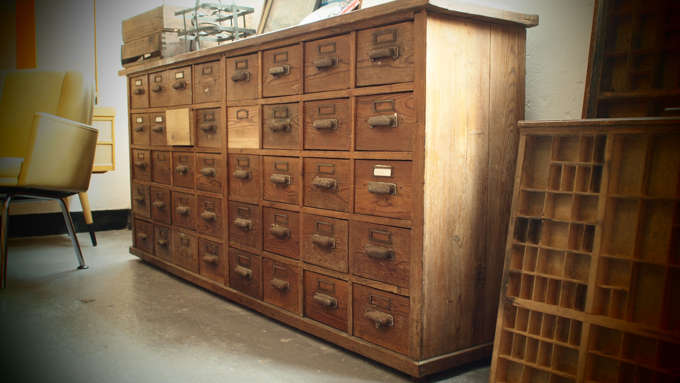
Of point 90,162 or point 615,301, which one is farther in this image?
point 90,162

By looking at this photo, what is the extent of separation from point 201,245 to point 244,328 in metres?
0.70

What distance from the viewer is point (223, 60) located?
224cm

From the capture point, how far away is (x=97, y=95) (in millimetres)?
4039

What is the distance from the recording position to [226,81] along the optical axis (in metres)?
2.24

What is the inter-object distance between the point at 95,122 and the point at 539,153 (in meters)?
3.49

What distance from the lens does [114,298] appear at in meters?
2.33

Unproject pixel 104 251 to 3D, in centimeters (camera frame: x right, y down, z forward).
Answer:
(-166, 42, 337)

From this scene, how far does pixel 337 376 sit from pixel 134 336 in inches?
33.9

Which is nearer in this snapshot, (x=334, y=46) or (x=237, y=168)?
(x=334, y=46)

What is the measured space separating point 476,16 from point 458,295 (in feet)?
2.92

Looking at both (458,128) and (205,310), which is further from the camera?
(205,310)

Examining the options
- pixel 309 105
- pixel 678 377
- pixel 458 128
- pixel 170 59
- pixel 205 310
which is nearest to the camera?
pixel 678 377

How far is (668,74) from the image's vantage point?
4.44ft

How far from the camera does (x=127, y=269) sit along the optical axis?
2.89 meters

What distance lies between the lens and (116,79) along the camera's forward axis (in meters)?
4.11

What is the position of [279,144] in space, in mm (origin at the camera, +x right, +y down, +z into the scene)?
(-246, -191, 1953)

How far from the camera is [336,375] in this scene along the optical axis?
1532 millimetres

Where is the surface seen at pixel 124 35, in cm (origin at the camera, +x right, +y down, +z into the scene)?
(-141, -103, 314)

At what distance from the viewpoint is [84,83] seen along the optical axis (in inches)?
117

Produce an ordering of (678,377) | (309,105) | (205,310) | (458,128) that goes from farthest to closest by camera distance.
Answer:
(205,310) → (309,105) → (458,128) → (678,377)

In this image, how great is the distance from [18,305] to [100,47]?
100 inches

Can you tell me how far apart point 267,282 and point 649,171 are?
1.46 metres
